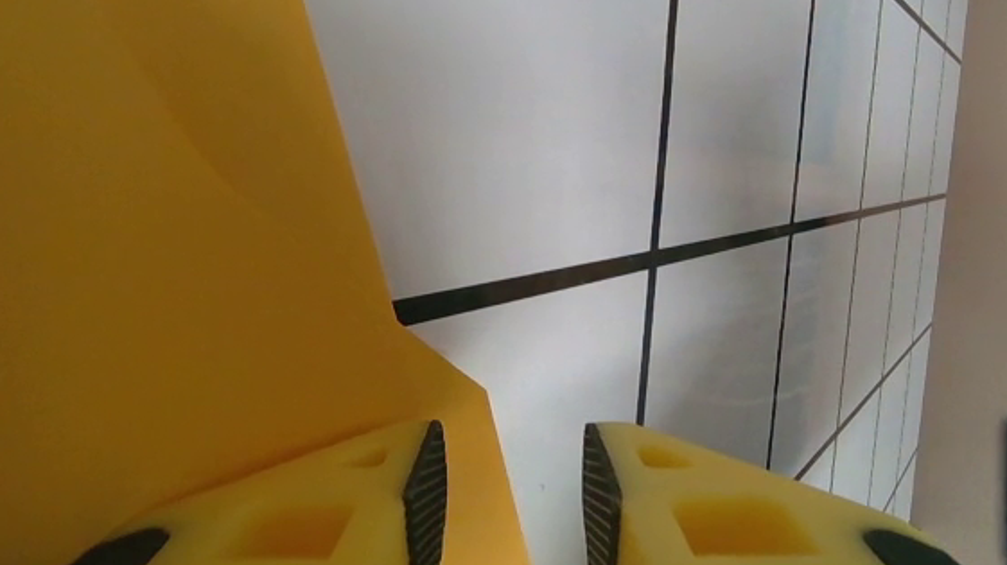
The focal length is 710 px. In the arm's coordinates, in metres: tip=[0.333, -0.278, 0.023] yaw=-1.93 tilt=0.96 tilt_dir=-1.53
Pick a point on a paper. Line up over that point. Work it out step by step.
Paper: pixel (146, 264)
Spot straight below the gripper: (442, 426)
Offset right in the image ≈ -0.041 m
Offset up in the image ≈ 0.032 m
Image right, in the arm's axes = (cos(yaw), sin(yaw)) = (cos(-1.93), sin(-1.93)) = (-0.352, -0.936)
Image up, in the arm's axes = (-sin(yaw), cos(yaw)) = (0.936, -0.352)
Move = offset right × image right + offset up × image up = -0.041 × (-0.352, -0.936) + 0.032 × (0.936, -0.352) = (0.044, 0.027) m
Goal = tip + move = (0.333, -0.278) + (0.044, 0.027) = (0.377, -0.251) m
Length of the move = √(0.044² + 0.027²) = 0.052 m
Already lined up (within 0.02 m)? 0.052 ≥ 0.02, so no
